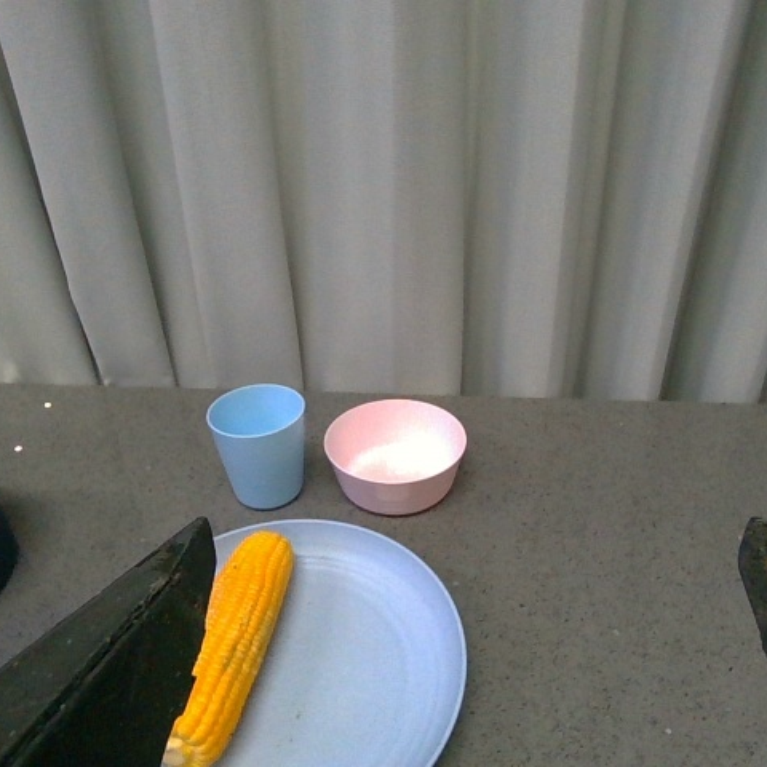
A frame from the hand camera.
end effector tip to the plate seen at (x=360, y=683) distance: 325 millimetres
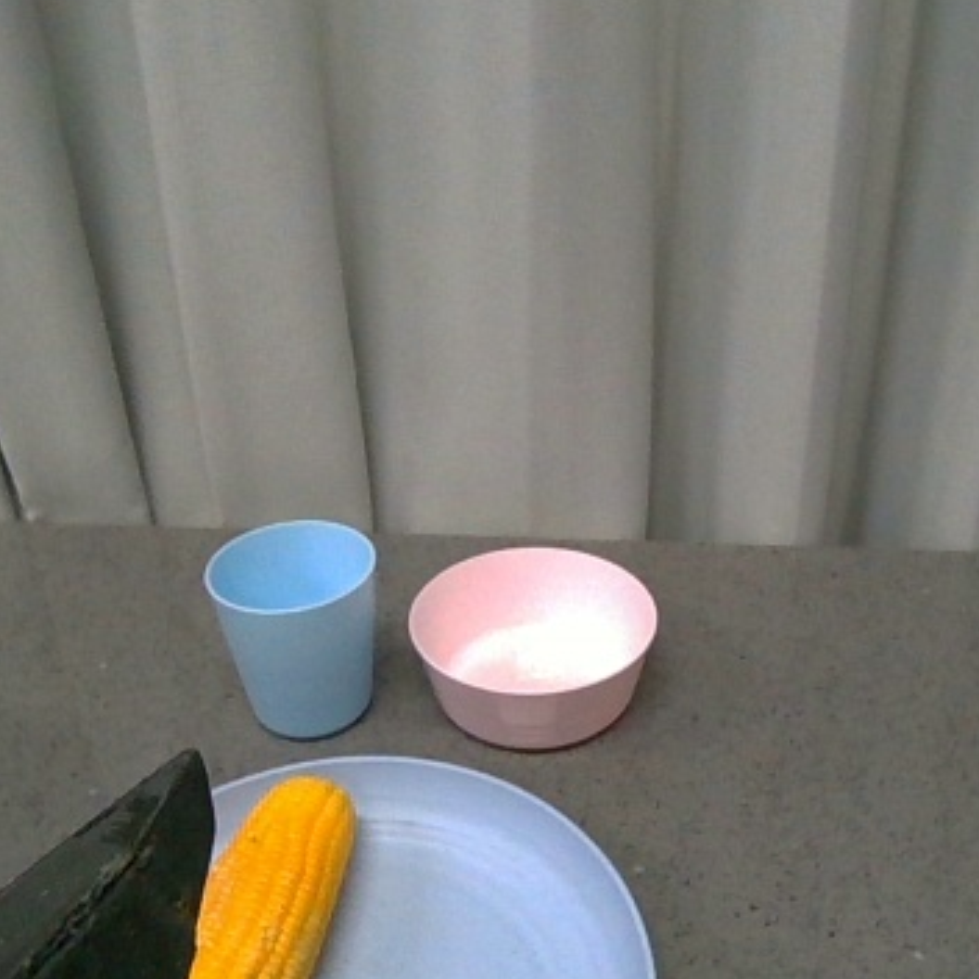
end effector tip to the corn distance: 329 millimetres
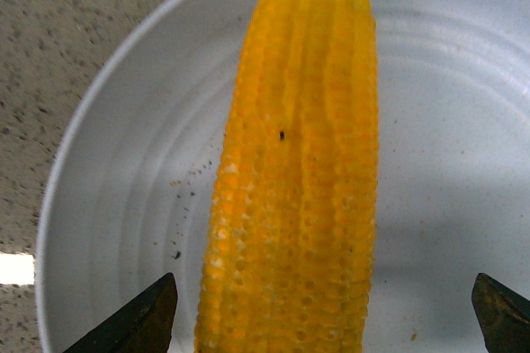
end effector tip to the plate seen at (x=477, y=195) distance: 72 millimetres
